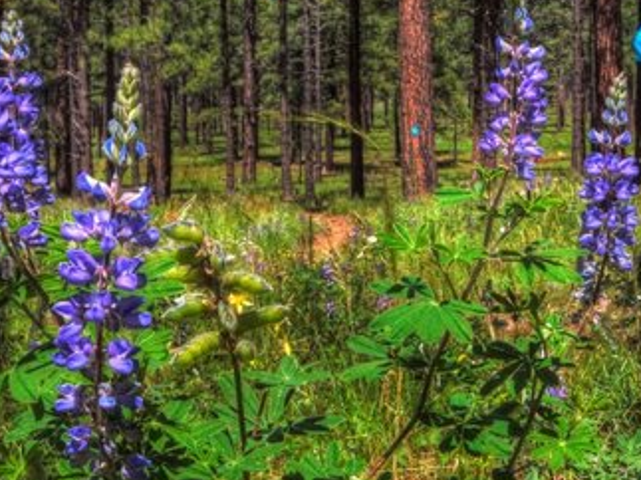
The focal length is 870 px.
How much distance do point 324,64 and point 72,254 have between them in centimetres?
4792

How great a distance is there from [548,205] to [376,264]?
10.4 ft

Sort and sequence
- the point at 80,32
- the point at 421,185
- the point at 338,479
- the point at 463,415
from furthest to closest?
the point at 80,32
the point at 421,185
the point at 463,415
the point at 338,479

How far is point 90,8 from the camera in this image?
27886 mm

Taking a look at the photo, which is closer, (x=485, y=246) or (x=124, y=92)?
(x=124, y=92)

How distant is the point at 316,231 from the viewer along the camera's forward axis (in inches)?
240

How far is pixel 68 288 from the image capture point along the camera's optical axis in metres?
1.40

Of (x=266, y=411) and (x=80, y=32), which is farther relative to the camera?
(x=80, y=32)

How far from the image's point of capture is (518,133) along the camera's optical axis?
1.84m

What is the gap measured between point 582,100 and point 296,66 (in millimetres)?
20753

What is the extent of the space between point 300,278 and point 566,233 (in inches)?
73.3

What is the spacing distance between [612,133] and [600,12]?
38.8 ft

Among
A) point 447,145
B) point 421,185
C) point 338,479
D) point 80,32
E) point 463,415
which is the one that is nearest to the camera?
point 338,479

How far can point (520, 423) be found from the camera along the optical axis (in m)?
1.50

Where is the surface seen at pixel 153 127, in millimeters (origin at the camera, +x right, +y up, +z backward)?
(-5028, 3496, -27962)

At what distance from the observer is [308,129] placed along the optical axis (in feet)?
90.8

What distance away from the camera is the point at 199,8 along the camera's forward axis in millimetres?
34985

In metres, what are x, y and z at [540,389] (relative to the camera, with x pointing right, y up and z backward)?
(0.38, -0.26, -1.47)

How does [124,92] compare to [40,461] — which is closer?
[124,92]

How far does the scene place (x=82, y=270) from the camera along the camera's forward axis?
1175 millimetres

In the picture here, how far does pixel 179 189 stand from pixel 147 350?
28201 millimetres

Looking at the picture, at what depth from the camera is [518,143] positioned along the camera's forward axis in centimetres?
176

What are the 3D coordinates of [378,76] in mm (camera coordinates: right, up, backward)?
(2778, 7650, -40587)
